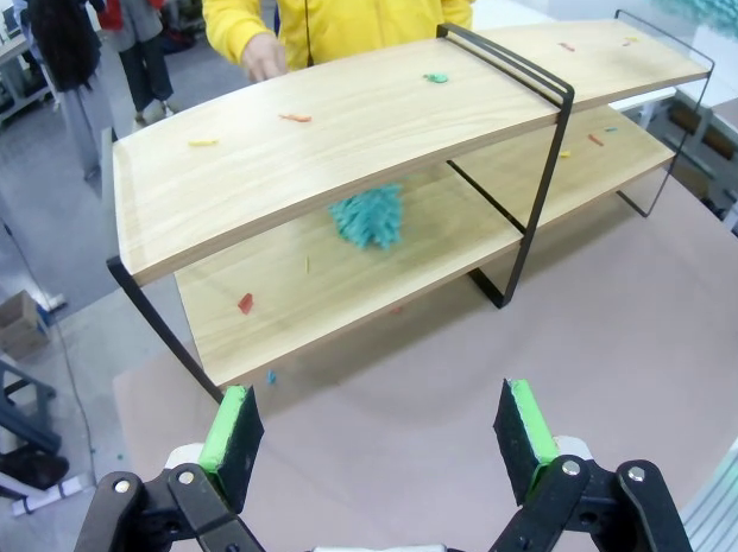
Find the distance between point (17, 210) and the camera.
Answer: 87.1 in
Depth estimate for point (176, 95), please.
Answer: 117.2 in
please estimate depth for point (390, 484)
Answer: 19.2 in
